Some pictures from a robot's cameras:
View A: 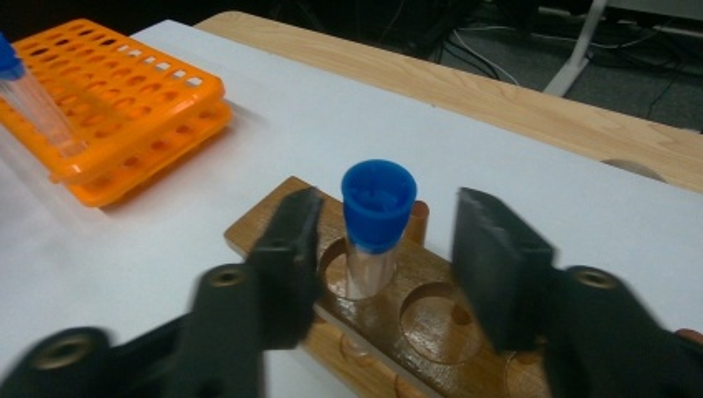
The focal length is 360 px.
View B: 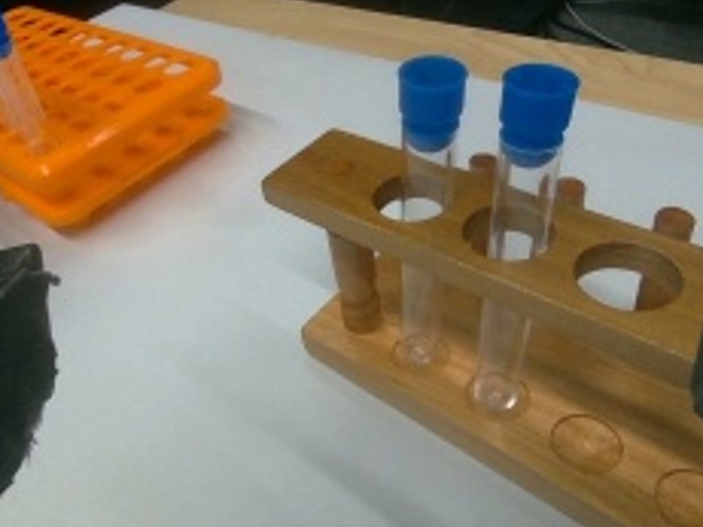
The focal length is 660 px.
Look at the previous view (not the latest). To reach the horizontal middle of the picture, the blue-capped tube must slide right.
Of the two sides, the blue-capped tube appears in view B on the right.
